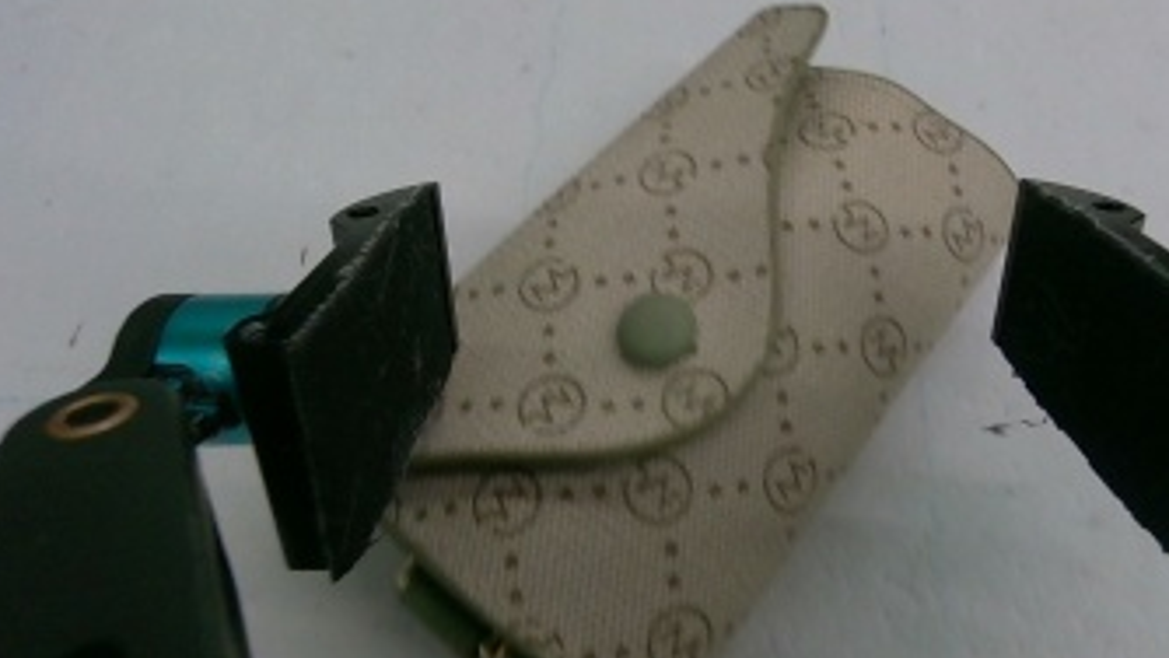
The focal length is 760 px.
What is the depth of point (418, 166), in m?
0.149
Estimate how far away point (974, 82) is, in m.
0.158
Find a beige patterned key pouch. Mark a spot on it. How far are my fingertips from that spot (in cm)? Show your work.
Where the fingertips would meet: at (724, 313), depth ≈ 11.2 cm
Beige patterned key pouch: at (708, 309), depth ≈ 9.7 cm
Ahead = object depth - fingertip depth = 9.7 - 11.2 = -1.5 cm
Right of the fingertips ≈ -0.3 cm
Down from the fingertips ≈ -0.1 cm
Total distance = √(ahead² + right² + down²) = √((-1.5)² + (-0.3)² + (-0.1)²) = 1.5 cm
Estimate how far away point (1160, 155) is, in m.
0.148
